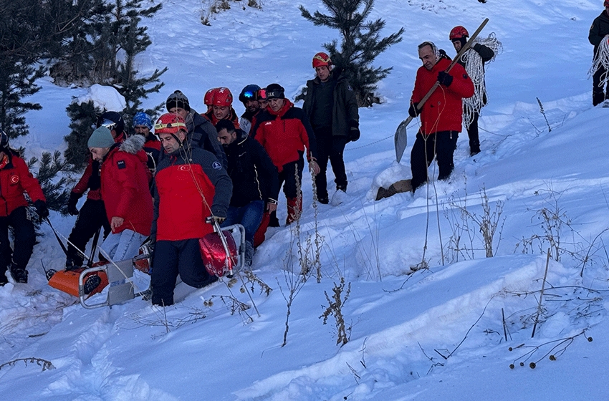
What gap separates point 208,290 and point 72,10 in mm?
3984

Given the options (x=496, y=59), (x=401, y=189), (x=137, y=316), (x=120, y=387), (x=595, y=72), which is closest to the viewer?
(x=120, y=387)

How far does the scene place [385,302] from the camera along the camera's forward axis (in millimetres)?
3854

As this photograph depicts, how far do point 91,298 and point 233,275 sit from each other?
5.14ft

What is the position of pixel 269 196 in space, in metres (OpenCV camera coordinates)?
(-0.34, -0.04, 6.77)

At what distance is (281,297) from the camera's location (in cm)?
445

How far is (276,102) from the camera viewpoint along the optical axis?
7.33 metres

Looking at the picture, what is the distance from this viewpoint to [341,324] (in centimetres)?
331

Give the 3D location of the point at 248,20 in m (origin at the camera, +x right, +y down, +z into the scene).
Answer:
(-1.56, -5.01, 19.25)

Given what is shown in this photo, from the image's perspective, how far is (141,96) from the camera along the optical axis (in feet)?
35.4

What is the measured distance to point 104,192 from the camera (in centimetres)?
665

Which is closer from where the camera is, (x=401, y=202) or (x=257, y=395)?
(x=257, y=395)

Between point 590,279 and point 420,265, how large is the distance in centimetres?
126

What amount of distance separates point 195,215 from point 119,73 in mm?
6931

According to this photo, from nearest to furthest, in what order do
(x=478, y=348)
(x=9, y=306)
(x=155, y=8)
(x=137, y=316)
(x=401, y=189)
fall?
(x=478, y=348), (x=137, y=316), (x=9, y=306), (x=401, y=189), (x=155, y=8)

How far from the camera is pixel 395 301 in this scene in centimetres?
382

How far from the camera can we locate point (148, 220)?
6730 millimetres

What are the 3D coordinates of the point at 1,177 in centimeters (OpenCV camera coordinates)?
(-305, -23, 695)

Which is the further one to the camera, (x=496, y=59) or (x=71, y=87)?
(x=496, y=59)

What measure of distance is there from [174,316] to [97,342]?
1.81 feet

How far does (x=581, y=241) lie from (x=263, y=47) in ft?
46.9

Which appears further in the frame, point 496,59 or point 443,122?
point 496,59

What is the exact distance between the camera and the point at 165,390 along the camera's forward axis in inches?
136
